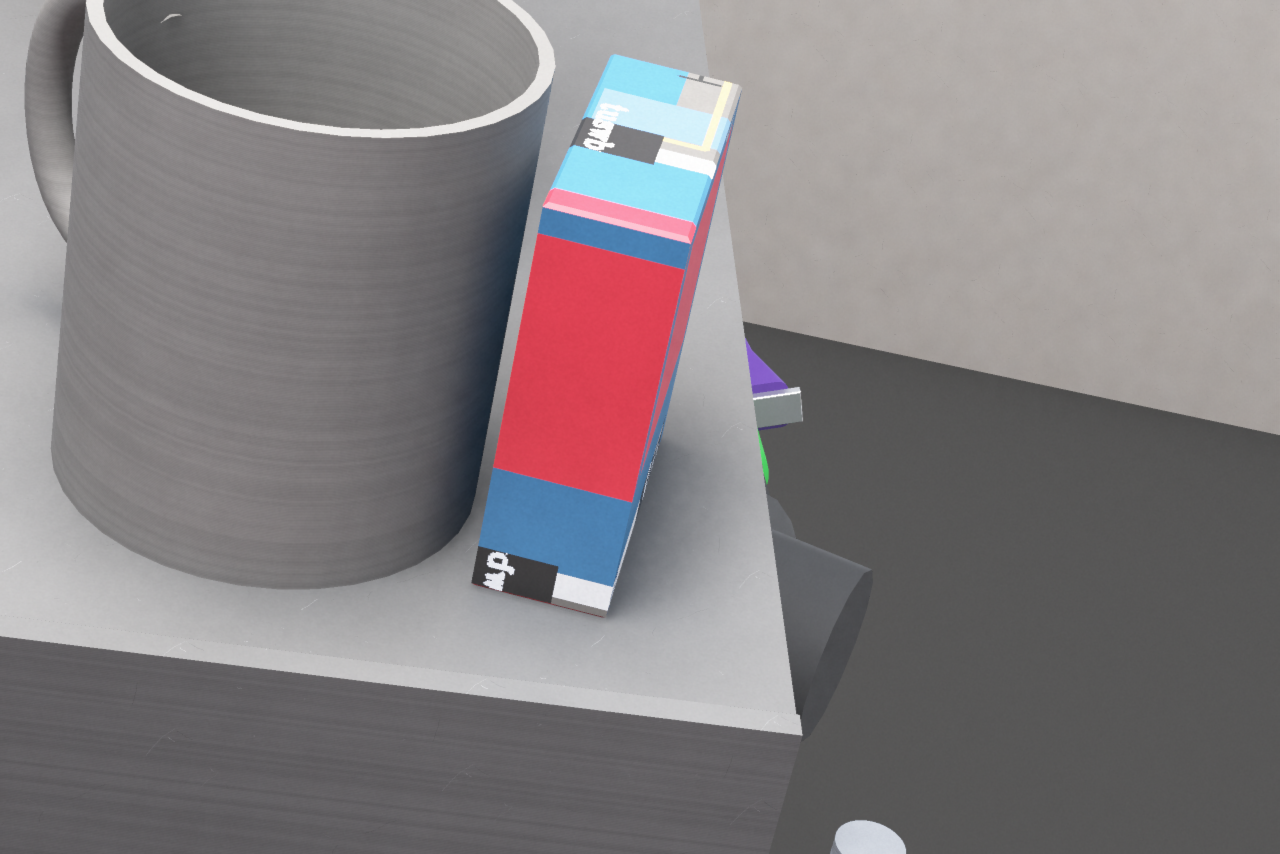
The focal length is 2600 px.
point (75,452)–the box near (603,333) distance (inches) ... 4
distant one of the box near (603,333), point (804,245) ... point (804,245)
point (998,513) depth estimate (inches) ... 141
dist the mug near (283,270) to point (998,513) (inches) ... 125
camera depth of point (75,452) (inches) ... 20
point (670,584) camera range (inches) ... 21
